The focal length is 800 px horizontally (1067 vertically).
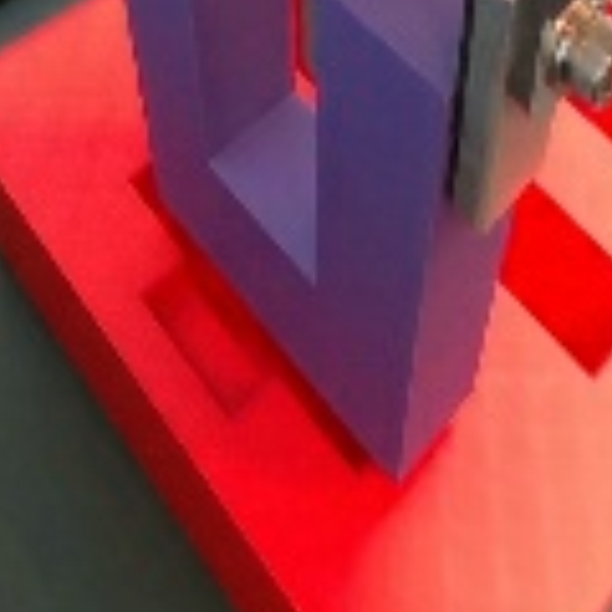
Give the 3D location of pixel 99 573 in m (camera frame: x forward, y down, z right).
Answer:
(0.253, 0.062, -0.063)

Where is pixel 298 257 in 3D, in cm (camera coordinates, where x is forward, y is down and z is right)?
(19.7, -0.9, -0.2)

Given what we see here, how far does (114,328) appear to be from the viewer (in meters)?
0.23

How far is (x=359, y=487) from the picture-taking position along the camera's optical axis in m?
0.21

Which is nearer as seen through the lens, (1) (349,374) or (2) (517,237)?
(1) (349,374)

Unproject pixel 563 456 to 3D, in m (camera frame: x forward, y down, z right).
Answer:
(0.217, 0.031, 0.071)

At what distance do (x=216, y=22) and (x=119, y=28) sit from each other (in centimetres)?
10.9

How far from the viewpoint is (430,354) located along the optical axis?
0.579 ft

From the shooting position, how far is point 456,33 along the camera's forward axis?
13.2 cm

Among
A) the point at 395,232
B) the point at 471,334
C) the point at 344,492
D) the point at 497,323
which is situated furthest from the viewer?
the point at 497,323

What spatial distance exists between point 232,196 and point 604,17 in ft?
0.37

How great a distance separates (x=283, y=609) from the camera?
205mm

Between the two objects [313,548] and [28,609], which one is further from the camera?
[28,609]

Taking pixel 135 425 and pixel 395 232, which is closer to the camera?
pixel 395 232

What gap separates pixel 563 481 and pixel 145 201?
0.494 ft

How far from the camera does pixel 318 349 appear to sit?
0.21 meters

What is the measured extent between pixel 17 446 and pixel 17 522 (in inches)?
0.82

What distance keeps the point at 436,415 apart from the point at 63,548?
12.8 cm

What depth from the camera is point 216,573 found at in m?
0.25

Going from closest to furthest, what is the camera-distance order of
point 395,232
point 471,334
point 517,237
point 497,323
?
point 395,232, point 471,334, point 497,323, point 517,237

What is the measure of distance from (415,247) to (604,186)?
0.454 ft

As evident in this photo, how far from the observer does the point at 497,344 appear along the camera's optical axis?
0.762 feet

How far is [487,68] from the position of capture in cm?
11.5
